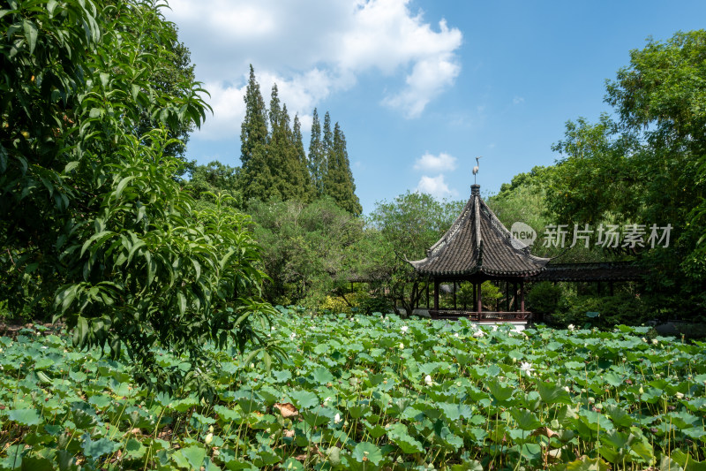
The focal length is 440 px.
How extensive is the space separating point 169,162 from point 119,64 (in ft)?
1.60

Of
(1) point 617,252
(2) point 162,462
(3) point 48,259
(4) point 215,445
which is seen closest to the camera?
(3) point 48,259

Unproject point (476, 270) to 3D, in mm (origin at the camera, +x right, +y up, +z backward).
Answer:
(3223, -918, -11562)

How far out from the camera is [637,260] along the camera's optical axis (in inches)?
570

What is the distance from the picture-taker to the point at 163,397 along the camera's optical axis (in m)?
2.82

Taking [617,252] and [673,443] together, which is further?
[617,252]

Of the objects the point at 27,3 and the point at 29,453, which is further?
the point at 29,453

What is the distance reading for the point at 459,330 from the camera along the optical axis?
22.3 ft

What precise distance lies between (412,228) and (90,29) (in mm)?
14695

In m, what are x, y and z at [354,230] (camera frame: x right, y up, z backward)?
(0.05, 0.21, -17.92)

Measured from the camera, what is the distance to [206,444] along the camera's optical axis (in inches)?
112

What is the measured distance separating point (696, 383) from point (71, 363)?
5.96 metres

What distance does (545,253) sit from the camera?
19.9 meters

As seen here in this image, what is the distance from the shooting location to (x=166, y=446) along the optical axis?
2.57m

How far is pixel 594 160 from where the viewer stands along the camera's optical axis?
14336 millimetres

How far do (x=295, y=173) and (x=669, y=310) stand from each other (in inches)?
758

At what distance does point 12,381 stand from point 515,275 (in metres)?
10.7

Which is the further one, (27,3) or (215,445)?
(215,445)

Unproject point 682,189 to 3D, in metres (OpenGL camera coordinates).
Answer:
(8.83, 1.23, -11.91)

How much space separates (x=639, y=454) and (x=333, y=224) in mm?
15181

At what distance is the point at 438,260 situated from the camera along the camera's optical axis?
1266 centimetres

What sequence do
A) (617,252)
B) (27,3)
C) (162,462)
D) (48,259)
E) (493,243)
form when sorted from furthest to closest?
1. (617,252)
2. (493,243)
3. (162,462)
4. (48,259)
5. (27,3)

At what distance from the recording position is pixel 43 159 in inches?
72.6
